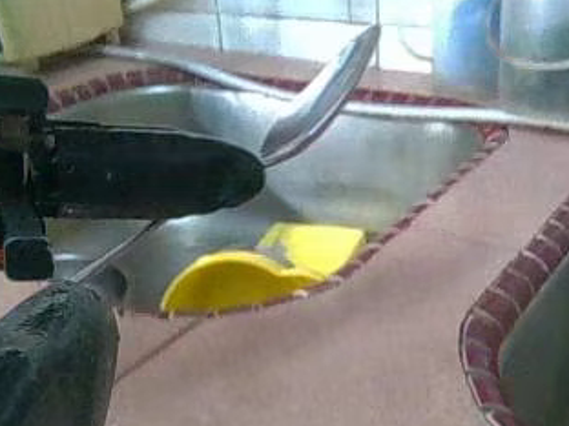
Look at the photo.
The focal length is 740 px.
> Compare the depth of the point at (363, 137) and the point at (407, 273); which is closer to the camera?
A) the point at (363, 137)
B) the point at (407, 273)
B
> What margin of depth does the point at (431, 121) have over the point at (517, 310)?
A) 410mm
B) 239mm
B
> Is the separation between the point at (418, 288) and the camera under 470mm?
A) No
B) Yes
B
